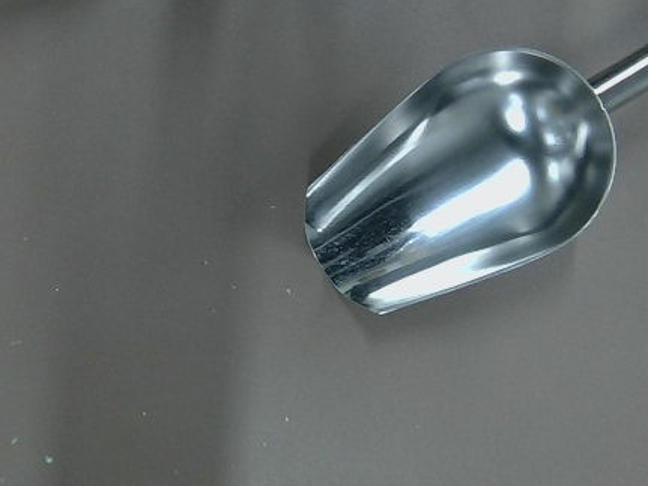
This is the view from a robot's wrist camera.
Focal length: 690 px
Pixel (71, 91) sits 349 millimetres from the camera.
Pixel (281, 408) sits 345 millimetres from the camera.
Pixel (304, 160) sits 349 millimetres from the camera.
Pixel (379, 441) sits 345 millimetres from the camera.
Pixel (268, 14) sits 351 millimetres from the camera.
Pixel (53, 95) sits 348 millimetres from the camera.
